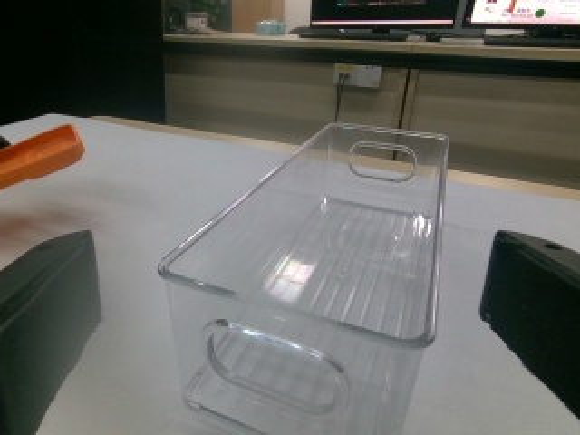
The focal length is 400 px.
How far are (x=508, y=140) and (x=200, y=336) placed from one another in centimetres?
152.6

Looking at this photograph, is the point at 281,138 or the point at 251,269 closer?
the point at 251,269

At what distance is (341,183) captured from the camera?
0.37 m

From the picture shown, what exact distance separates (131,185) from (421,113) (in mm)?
1308

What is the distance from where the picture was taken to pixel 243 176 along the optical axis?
42.5cm

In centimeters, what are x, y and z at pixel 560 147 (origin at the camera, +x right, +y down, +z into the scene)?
(88.9, -23.1, 138.1)

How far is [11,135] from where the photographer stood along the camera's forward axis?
1.778 feet

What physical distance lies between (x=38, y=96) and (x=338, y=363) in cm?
147.9

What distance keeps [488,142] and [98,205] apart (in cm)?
142.3

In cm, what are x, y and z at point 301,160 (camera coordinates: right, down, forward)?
(0.8, -4.1, 28.9)

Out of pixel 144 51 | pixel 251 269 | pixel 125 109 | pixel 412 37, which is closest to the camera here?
pixel 251 269

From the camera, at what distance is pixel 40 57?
122.2 cm

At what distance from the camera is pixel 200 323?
0.15 m

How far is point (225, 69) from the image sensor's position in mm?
1640

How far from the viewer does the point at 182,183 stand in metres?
0.40

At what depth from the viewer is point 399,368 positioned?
0.410 feet

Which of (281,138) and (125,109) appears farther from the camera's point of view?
(281,138)
